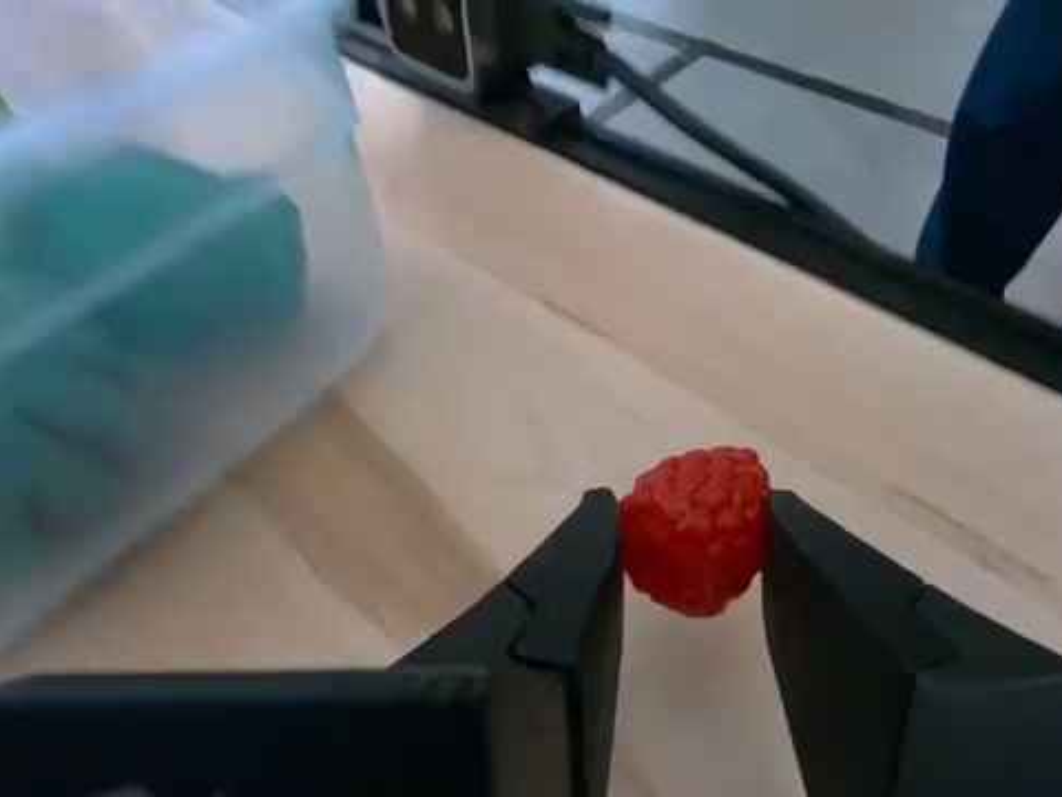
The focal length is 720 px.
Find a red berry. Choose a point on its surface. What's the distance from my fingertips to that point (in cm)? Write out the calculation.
Where the fingertips would meet: at (703, 529), depth ≈ 11.0 cm
Red berry: at (695, 528), depth ≈ 9.7 cm
Ahead = object depth - fingertip depth = 9.7 - 11.0 = -1.3 cm
Right of the fingertips ≈ -0.2 cm
Down from the fingertips ≈ -0.2 cm
Distance = √(ahead² + right² + down²) = √((-1.3)² + (-0.2)² + (-0.2)²) = 1.3 cm
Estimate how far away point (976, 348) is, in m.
0.173
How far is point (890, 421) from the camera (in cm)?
16.1
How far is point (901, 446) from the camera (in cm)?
15.7
